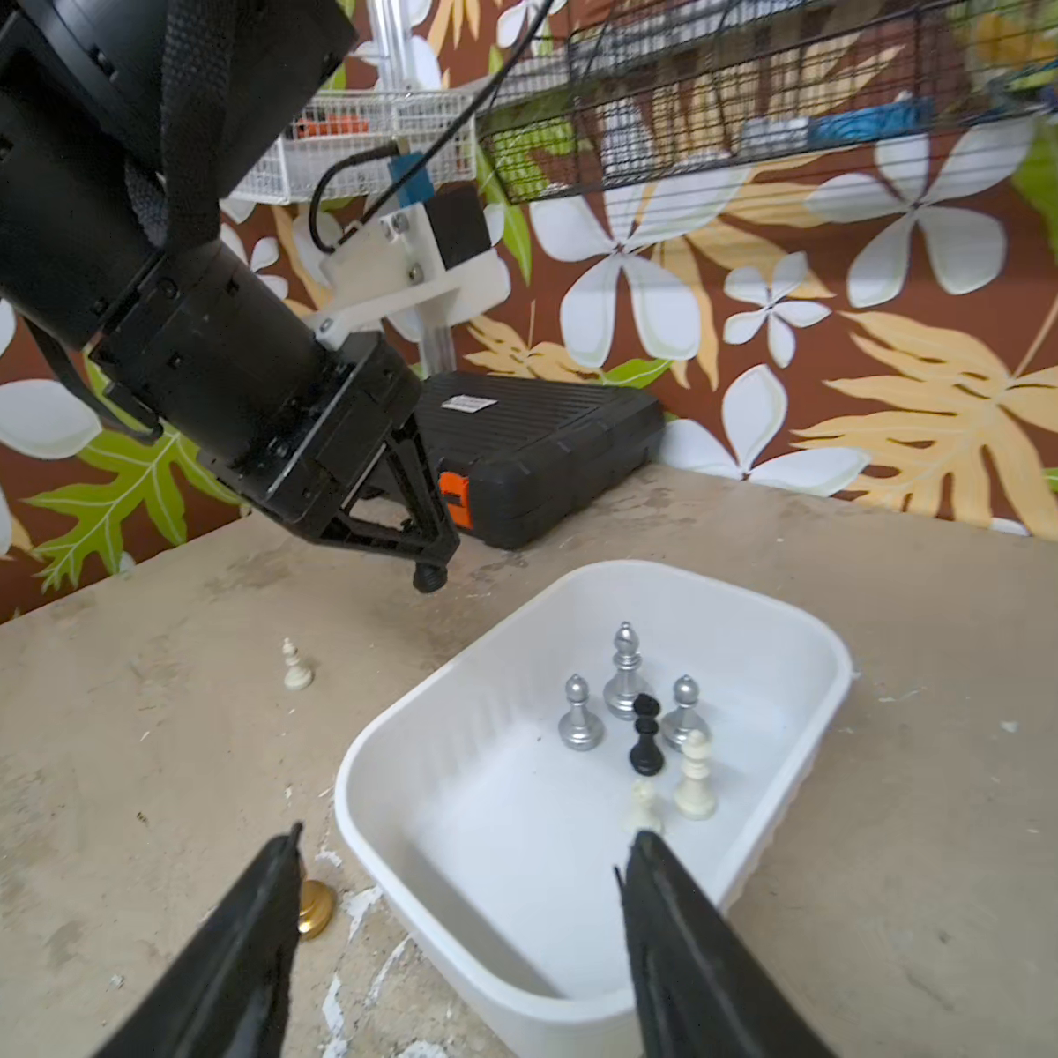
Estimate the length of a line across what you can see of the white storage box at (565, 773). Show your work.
True size ≈ 16.5 cm
Edge pixels: (419, 684), (742, 883)
Size in the image = √((742 − 419)² + (883 − 684)²) = 379 px
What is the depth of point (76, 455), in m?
0.64
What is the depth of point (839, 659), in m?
0.28
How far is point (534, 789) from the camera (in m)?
0.33
